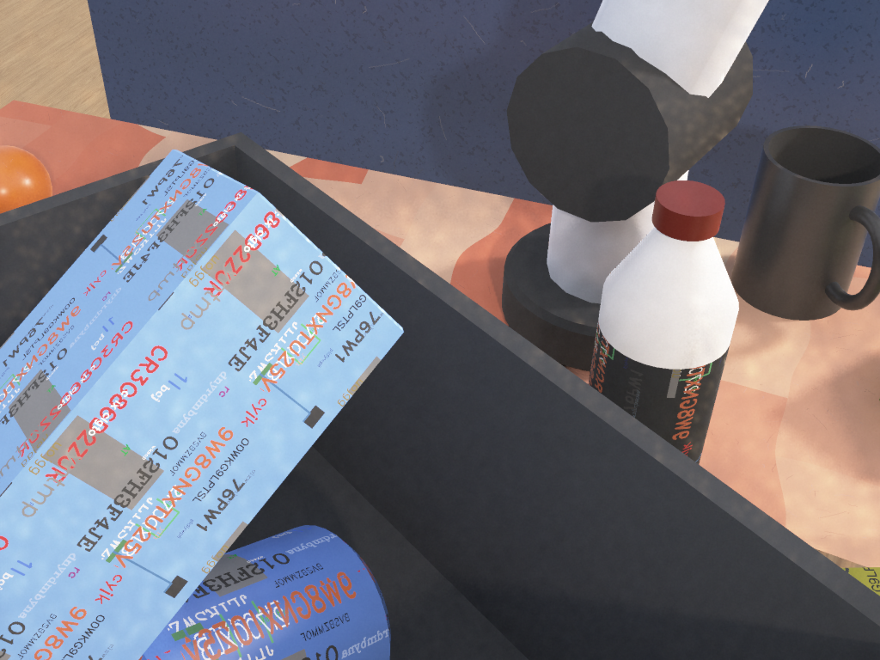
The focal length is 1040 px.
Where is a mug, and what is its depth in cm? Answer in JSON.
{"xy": [809, 224], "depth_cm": 63.9}
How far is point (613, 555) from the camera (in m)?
0.388
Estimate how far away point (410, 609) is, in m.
0.496
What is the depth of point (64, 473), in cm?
27.9
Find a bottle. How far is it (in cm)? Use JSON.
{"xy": [669, 320], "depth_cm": 46.6}
